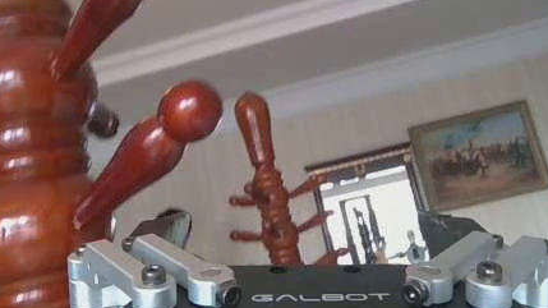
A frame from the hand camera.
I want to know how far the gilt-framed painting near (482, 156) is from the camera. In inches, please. The camera is separated from the gilt-framed painting near (482, 156) by 133.3 inches.
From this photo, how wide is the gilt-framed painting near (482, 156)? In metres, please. Side to side, the width of the gilt-framed painting near (482, 156) is about 0.811 metres.
